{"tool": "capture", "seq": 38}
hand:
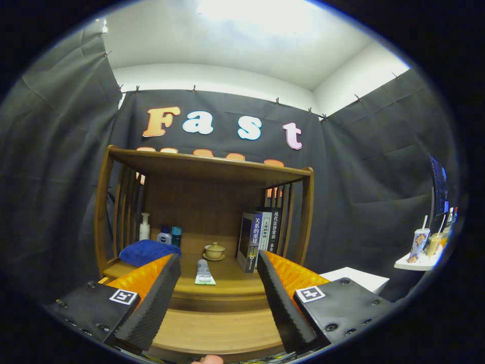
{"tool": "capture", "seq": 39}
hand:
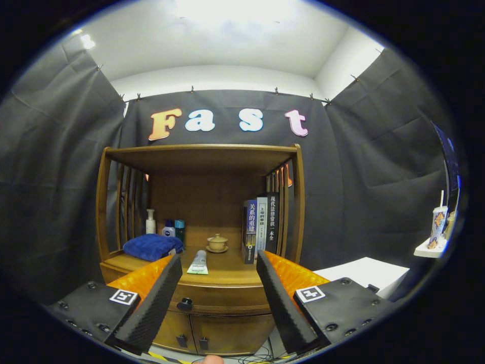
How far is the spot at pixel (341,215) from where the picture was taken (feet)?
4.4 feet
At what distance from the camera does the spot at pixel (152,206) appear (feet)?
2.4 feet
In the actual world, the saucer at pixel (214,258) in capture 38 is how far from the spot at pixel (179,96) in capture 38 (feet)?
5.4 feet
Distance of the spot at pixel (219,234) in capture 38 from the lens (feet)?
2.5 feet
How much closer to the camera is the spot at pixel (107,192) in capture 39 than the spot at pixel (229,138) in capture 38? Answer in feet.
3.3 feet
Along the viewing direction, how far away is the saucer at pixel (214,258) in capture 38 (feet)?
2.1 feet
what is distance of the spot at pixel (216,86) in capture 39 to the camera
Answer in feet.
5.7 feet
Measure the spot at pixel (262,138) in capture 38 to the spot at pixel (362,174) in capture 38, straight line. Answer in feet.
3.5 feet
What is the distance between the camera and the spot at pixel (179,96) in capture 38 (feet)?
4.5 feet
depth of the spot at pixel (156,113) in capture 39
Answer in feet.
4.6 feet
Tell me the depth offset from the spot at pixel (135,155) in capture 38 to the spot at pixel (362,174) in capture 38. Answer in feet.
2.9 feet
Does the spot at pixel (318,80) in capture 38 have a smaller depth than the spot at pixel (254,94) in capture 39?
no
